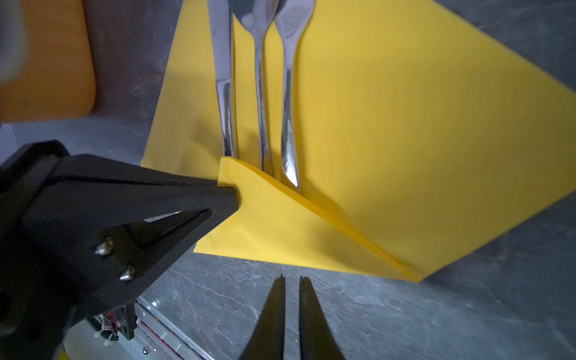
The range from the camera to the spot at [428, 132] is 3.3 in.
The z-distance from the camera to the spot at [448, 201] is 3.4 in.
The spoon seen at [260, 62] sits 4.4 in from the camera.
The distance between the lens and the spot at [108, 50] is 7.1 in.
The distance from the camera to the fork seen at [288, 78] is 4.1 in.
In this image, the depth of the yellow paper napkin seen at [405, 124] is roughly 3.5 in.
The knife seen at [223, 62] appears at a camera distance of 4.8 in.
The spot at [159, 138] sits 6.7 in from the camera.
